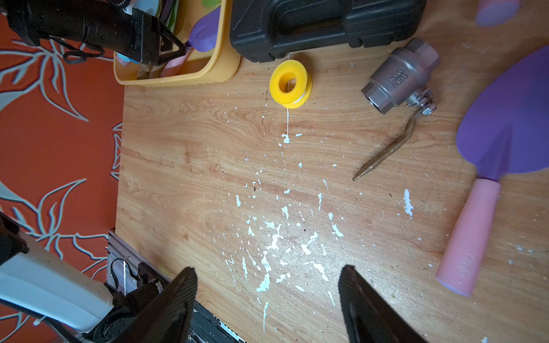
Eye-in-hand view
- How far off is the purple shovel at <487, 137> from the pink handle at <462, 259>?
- 113 millimeters or so.
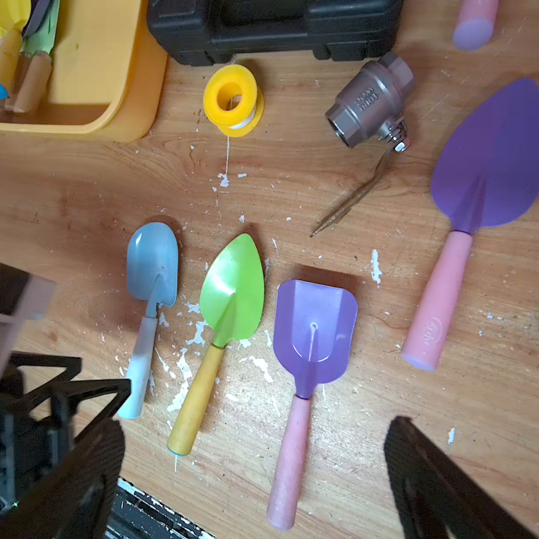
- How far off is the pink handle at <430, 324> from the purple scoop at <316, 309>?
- 90 millimeters or so.
